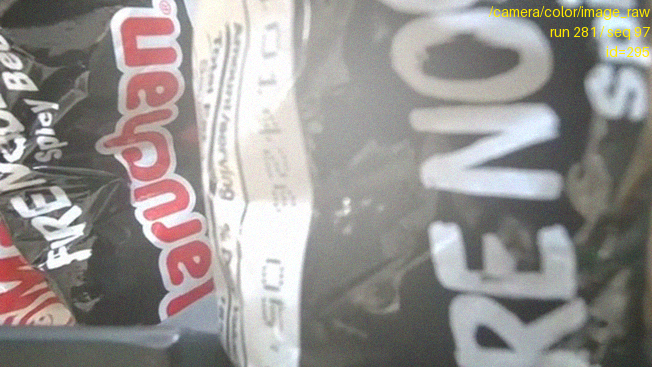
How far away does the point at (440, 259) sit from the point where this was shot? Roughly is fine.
5 cm
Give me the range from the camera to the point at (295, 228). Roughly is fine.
5 cm
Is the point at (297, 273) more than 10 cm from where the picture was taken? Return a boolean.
false
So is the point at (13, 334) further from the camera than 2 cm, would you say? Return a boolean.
true
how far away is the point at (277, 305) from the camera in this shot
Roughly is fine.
5 cm
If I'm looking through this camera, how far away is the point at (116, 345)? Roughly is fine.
3 cm
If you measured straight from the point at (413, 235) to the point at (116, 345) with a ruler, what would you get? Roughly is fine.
4 cm
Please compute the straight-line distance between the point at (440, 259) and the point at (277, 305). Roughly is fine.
2 cm
